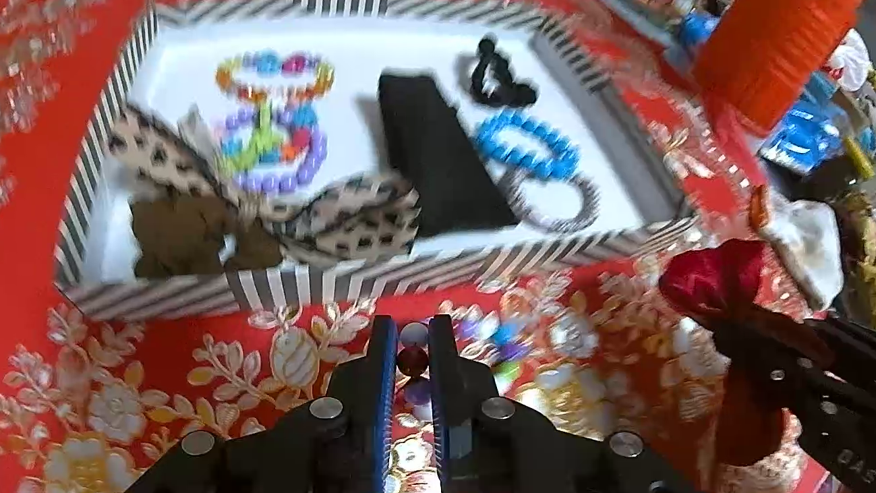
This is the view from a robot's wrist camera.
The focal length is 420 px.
Q1. Before I do anything, I need to know how wide the black pouch is. Give it in mm. Reply in plain English.
A1. I'd say 43 mm.

Q2. what's the real distance the black scrunchie located at (495, 71) to the black pouch located at (441, 159)
Give it in mm. Reply in plain English.
A2. 142 mm or so.

Q3. Which lies at the greater depth: the black pouch or the black scrunchie? Reply in plain English.
A3. Looks like the black scrunchie.

Q4. I'd like the distance from the camera to the striped tray. Give it in mm. Reply in plain English.
A4. About 134 mm from the camera.

